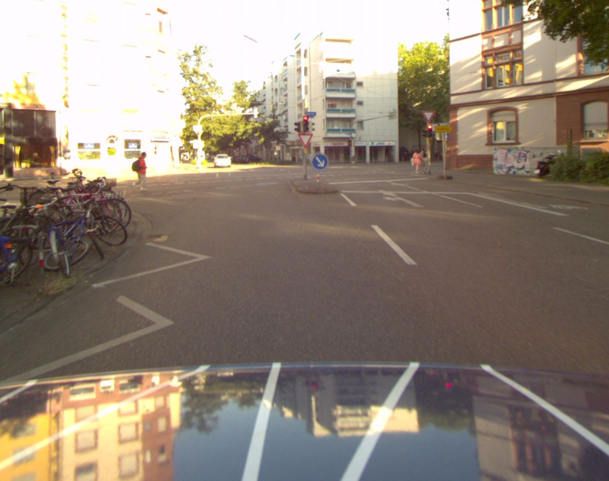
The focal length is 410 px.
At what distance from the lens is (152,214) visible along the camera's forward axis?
37.3ft

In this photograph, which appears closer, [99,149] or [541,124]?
[541,124]

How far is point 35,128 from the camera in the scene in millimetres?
27747

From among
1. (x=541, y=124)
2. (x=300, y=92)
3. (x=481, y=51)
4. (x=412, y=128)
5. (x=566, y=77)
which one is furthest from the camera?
(x=412, y=128)

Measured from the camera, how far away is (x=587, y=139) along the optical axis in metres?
24.4

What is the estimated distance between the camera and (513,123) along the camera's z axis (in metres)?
27.7

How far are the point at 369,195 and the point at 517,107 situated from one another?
17905mm

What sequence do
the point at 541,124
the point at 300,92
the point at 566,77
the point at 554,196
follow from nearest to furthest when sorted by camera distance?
the point at 554,196 → the point at 566,77 → the point at 541,124 → the point at 300,92

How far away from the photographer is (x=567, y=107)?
24460 millimetres

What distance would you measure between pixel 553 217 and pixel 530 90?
1931cm

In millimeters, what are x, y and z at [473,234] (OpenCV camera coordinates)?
(3275, -156, 8364)

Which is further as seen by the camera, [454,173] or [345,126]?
[345,126]

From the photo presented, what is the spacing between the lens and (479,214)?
11060mm

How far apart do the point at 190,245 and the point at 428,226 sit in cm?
503

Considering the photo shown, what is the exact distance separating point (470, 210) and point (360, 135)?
158ft

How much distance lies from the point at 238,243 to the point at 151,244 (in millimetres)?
1699

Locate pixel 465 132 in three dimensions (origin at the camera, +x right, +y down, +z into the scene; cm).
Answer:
(1167, -797, 2973)

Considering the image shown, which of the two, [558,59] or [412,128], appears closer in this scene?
[558,59]

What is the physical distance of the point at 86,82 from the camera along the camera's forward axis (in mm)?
28956

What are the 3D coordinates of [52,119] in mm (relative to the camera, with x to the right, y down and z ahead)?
(-19110, -8973, 28390)

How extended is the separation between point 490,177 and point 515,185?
435 cm

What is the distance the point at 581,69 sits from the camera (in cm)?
2340

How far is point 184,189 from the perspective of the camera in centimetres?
1765
